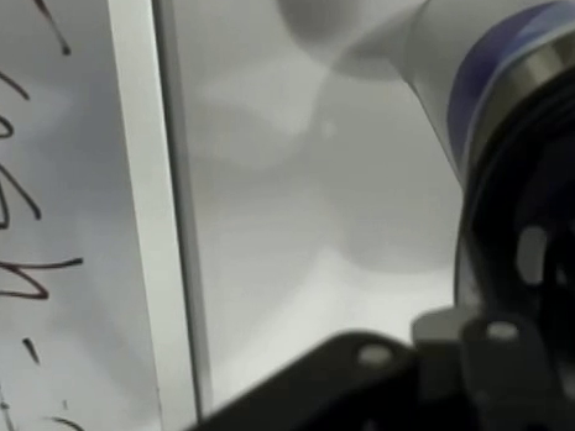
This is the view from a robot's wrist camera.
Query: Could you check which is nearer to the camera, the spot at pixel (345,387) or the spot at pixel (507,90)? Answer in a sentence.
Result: Of the spot at pixel (507,90) and the spot at pixel (345,387), the one nearer the lens is the spot at pixel (345,387).
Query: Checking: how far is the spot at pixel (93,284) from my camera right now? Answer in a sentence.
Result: The spot at pixel (93,284) has a depth from the camera of 29.2 centimeters.
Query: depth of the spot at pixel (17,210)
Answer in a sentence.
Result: The scene depth at the spot at pixel (17,210) is 27.7 centimeters.
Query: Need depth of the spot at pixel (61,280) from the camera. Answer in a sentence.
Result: The range from the camera to the spot at pixel (61,280) is 29.0 centimeters.
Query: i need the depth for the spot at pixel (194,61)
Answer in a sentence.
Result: Relative to the camera, the spot at pixel (194,61) sits at a depth of 26.5 centimeters.
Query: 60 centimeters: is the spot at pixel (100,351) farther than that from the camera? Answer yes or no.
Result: No.
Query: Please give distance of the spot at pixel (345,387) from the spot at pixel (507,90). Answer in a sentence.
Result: A string stretched from the spot at pixel (345,387) to the spot at pixel (507,90) would measure 8.6 centimeters.
